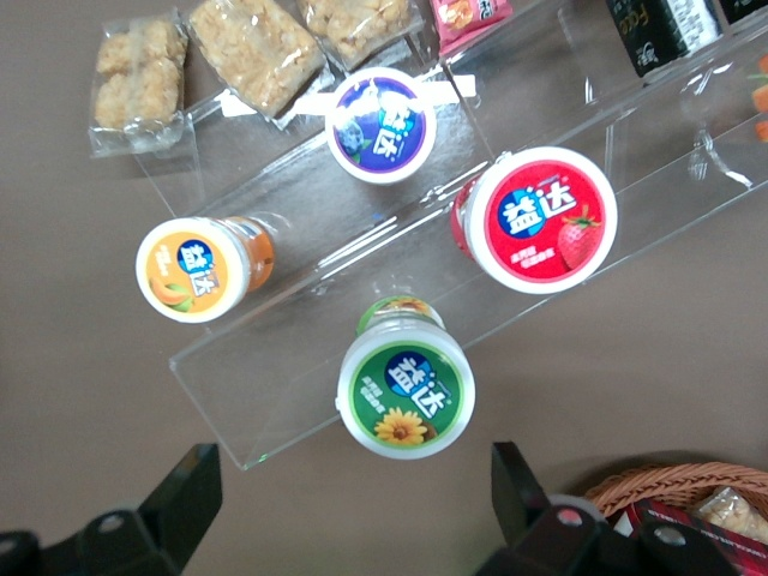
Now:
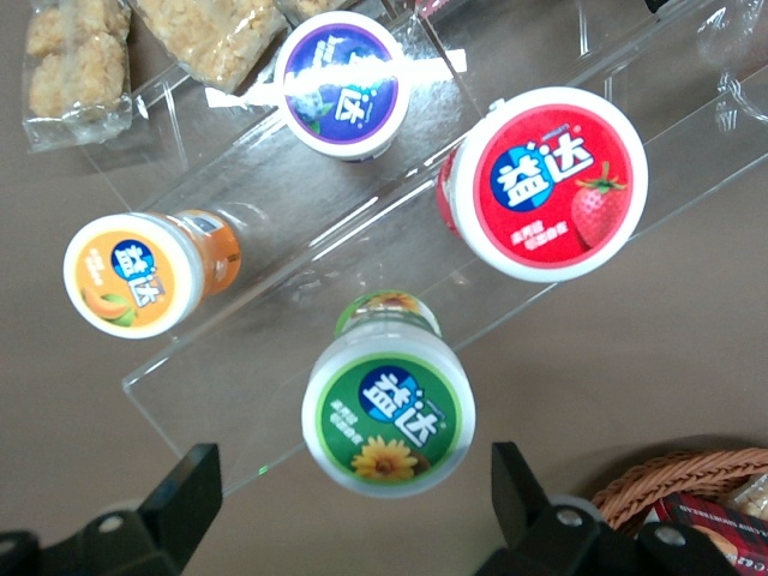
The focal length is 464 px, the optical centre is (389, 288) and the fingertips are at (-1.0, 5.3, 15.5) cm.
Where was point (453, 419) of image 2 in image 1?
[457, 398]
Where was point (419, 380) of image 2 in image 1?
[433, 364]
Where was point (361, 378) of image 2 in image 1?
[387, 360]
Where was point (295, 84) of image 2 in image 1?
[342, 122]
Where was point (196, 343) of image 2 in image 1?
[236, 331]
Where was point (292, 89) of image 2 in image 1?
[339, 126]
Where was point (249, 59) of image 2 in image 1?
[290, 89]
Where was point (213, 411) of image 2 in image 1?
[245, 391]
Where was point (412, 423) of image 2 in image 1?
[425, 398]
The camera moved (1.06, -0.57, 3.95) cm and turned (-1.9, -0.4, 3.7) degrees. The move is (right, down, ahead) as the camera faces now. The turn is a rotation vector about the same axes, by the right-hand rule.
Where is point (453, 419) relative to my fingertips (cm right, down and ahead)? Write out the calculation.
Same point in image 1: (457, 398)
Lens distortion: small
Corrected for the turn = (457, 398) rotated by (1.9, 0.4, -3.7) degrees = (466, 377)
Parallax in y = 377 − 419 = -42 px
Pixels from centre = 377 − 288 = 89 px
Depth = (focal length × move down − pixels from centre × move ahead) / parallax = (464 × (-0.57) − 89 × 3.95) / (-42) = (-264.48 − 351.55) / (-42) = -616.03 / (-42) = 14.7 cm
Right of the camera = (x − centre x) × depth / focal length = (453 − 389) × 14.7 / 464 = 2.0 cm
Down from the camera = (y − centre y) × depth / focal length = (419 − 288) × 14.7 / 464 = 4.2 cm
Offset = (right, down, depth) − fingertips = (2.0, 4.2, 14.7) − (-1.0, 5.3, 15.5) = (3.0, -1.1, -0.8) cm
Would the fingertips close on that exact spot? maybe
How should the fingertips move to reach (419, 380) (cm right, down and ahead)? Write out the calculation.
Same point in image 1: (433, 364)
Lens distortion: small
Corrected for the turn = (433, 364) rotated by (1.9, 0.4, -3.7) degrees = (440, 345)
Parallax in y = 345 − 380 = -35 px
Pixels from centre = 345 − 288 = 57 px
Depth = (focal length × move down − pixels from centre × move ahead) / parallax = (464 × (-0.57) − 57 × 3.95) / (-35) = (-264.48 − 225.15) / (-35) = -489.63 / (-35) = 14.0 cm
Right of the camera = (x − centre x) × depth / focal length = (419 − 389) × 14.0 / 464 = 0.9 cm
Down from the camera = (y − centre y) × depth / focal length = (380 − 288) × 14.0 / 464 = 2.8 cm
Offset = (right, down, depth) − fingertips = (0.9, 2.8, 14.0) − (-1.0, 5.3, 15.5) = (1.9, -2.5, -1.5) cm
Would the fingertips close on that exact spot? no
